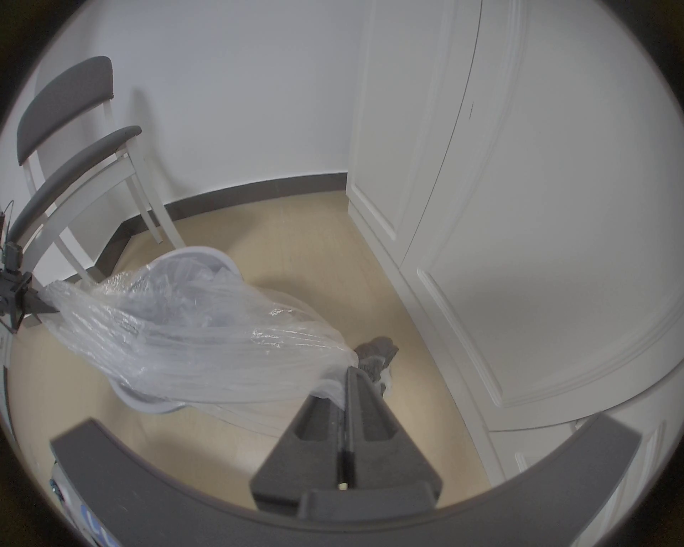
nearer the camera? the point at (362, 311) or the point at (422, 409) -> The point at (422, 409).
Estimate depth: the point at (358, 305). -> 47.8cm.
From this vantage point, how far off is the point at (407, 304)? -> 46.7cm.
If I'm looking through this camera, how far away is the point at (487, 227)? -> 20.3cm.
